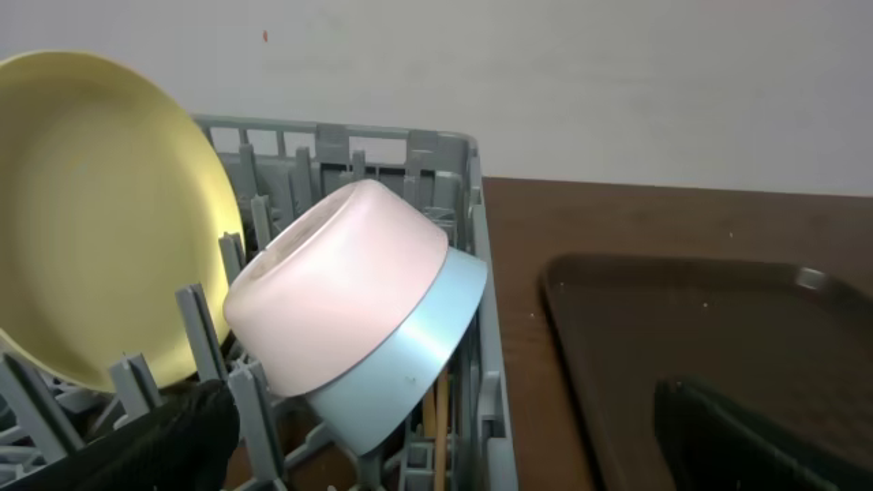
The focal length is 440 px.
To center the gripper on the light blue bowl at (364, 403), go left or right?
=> Left
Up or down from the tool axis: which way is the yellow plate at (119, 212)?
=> Down
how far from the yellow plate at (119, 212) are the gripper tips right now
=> About 0.259 meters
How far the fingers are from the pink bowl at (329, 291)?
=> About 0.096 meters
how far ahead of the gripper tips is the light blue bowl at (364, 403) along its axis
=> About 0.067 meters
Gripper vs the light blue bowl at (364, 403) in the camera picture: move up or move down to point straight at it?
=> Down
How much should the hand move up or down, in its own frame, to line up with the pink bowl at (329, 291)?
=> 0.023 meters down
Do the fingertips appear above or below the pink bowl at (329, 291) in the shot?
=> Below
